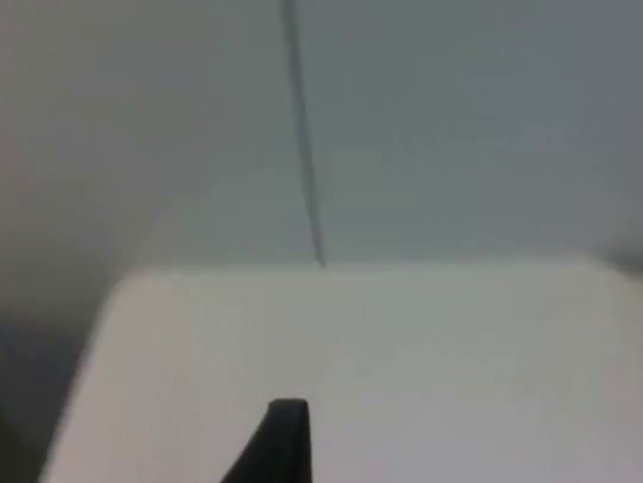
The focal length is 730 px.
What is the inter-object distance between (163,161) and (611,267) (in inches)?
16.00

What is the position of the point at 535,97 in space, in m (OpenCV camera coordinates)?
(0.159, -0.107, 0.548)

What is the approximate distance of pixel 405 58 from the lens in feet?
1.730

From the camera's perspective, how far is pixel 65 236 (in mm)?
694

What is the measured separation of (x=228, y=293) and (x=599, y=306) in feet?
1.091

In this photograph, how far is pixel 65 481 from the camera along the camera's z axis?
58.2 centimetres

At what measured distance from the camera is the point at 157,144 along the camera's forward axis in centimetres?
60.0

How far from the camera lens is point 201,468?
1.894ft

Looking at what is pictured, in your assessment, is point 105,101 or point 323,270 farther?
point 323,270

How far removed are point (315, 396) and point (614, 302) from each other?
10.74 inches

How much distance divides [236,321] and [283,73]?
237mm

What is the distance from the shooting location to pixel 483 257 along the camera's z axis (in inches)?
26.98

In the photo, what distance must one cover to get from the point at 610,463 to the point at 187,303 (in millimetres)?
381

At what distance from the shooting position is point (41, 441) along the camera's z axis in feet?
3.454

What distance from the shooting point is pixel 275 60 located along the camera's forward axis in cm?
53.4

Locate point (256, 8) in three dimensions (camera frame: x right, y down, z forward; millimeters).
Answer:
(-44, -159, 506)

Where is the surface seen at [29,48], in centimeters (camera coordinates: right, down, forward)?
(-21.1, -13.9, 53.7)

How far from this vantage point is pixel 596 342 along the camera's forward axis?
61.7 cm

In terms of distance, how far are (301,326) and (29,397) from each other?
487 mm

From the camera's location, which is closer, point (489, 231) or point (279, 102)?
point (279, 102)
